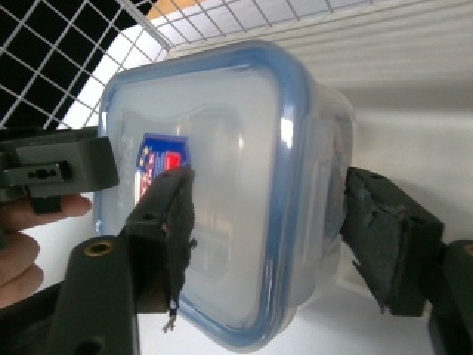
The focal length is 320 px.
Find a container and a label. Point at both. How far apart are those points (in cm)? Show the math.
Container: pixel (223, 110), depth ~ 9.3 cm
Label: pixel (163, 151), depth ~ 12.6 cm
Difference across the image ~ 2.7 cm
Depth difference = 12.6 - 9.3 = 3.3 cm
Total distance = sqrt(difference across the image**2 + depth difference**2) = sqrt(2.7**2 + 3.3**2) = 4.3 cm
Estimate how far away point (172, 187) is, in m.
0.09
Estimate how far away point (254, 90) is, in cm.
8.4
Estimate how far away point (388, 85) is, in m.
0.16
